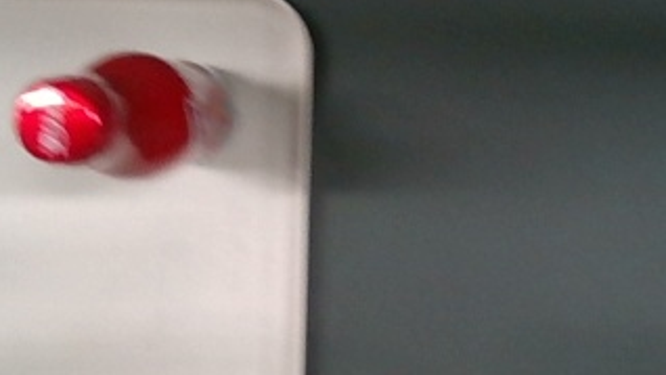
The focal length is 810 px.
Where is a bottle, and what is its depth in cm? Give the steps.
Position in the image: (141, 114)
Edges: (104, 58), (141, 172)
Apparent size = sqrt((141 - 104)^2 + (172 - 58)^2) = 120 px
True size ≈ 4.4 cm
Distance from the camera = focal length * true size / apparent size = 810 * 4.4 / 120 = 29.7 cm
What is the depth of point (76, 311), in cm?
43.4
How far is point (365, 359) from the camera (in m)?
0.442
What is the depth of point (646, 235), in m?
0.441
